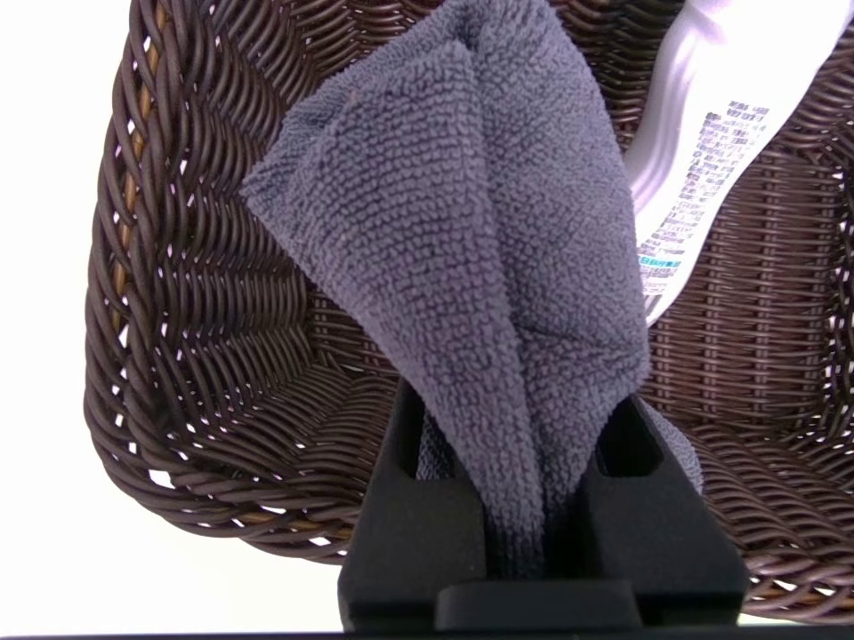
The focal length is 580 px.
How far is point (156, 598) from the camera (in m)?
0.24
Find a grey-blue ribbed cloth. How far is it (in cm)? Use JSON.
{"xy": [439, 196], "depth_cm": 7.2}
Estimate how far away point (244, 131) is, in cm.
18.6
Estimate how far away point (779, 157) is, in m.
0.26
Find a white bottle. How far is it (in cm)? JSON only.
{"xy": [747, 47], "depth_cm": 15.1}
